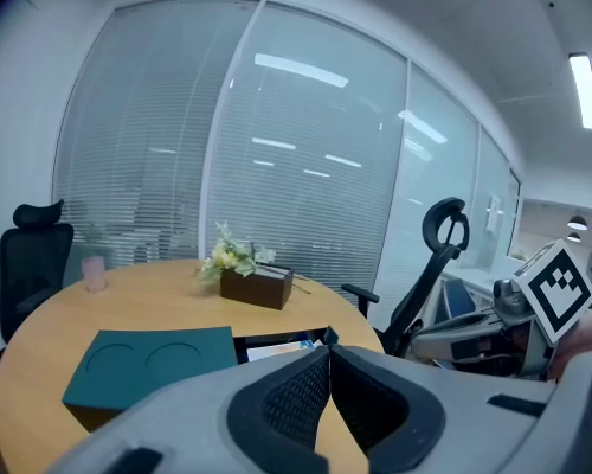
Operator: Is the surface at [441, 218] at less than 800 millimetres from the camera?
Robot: Yes.
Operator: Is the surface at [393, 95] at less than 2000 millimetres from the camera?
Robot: Yes.
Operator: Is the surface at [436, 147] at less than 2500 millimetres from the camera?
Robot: Yes.
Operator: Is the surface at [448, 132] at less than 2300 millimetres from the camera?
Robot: Yes.
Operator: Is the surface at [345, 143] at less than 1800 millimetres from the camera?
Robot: Yes.
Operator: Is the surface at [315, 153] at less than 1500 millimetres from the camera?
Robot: Yes.
